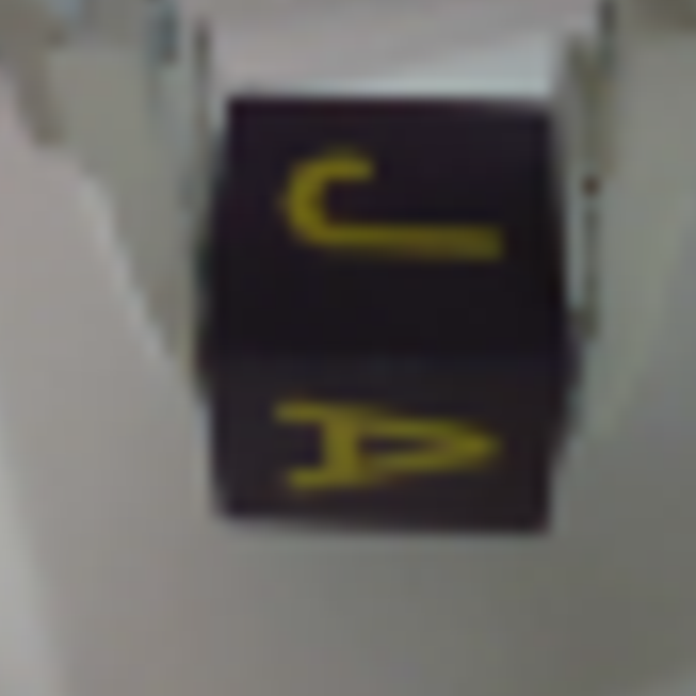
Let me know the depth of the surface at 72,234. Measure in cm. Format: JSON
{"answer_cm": 27.4}
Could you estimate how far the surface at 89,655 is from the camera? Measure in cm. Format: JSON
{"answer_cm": 22.9}
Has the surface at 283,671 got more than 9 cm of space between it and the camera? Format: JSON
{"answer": true}
